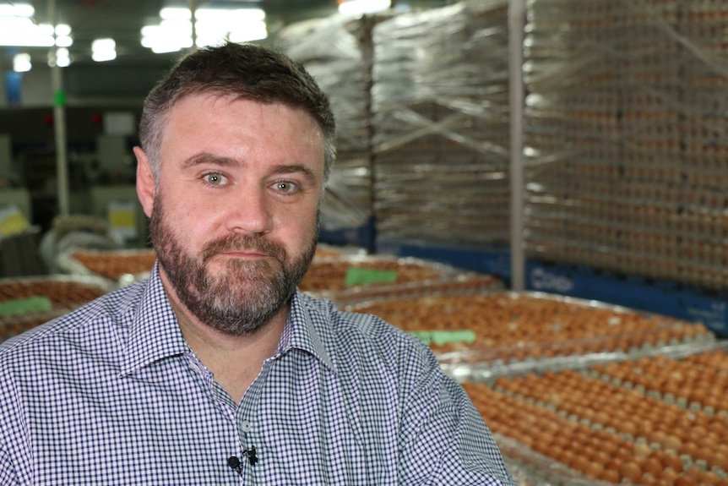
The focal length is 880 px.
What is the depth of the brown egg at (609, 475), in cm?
237.5
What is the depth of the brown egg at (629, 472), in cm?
239.6
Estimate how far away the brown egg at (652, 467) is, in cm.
243.9
